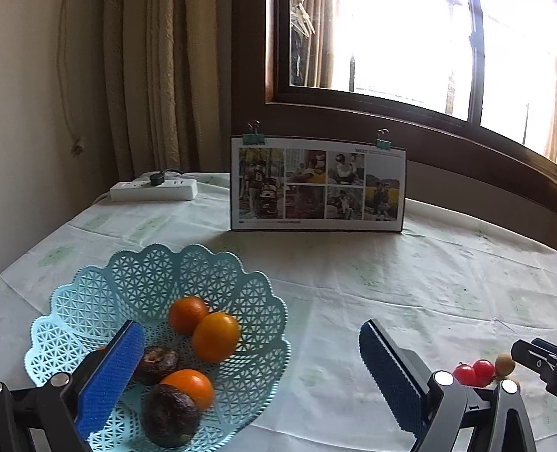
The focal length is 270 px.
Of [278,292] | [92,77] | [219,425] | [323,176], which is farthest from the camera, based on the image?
[92,77]

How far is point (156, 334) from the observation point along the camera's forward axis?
0.720 feet

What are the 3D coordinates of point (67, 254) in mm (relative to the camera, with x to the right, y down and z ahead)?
(-320, 37, 317)

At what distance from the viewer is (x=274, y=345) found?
0.182 metres

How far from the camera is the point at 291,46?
786 millimetres

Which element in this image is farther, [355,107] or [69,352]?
[355,107]

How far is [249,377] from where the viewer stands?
0.174 meters

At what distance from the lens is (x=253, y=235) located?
1.310 feet

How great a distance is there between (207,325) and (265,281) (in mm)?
61

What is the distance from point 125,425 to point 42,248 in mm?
363

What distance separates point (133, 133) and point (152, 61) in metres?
0.242

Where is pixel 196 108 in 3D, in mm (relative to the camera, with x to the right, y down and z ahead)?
(-231, -354, 717)

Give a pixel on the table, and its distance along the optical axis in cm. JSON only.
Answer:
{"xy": [405, 293], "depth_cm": 30.3}

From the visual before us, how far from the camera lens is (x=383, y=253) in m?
0.379

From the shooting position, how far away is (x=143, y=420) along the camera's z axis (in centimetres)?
11.4

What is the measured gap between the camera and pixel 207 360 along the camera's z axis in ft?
0.622

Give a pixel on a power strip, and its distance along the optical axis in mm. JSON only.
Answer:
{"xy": [154, 189], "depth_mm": 486}

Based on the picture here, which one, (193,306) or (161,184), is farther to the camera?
(161,184)

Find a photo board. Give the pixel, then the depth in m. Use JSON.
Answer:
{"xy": [318, 186], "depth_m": 0.409}

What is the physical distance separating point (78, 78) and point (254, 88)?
55.9cm

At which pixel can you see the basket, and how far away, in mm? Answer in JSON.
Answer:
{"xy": [130, 284], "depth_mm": 242}
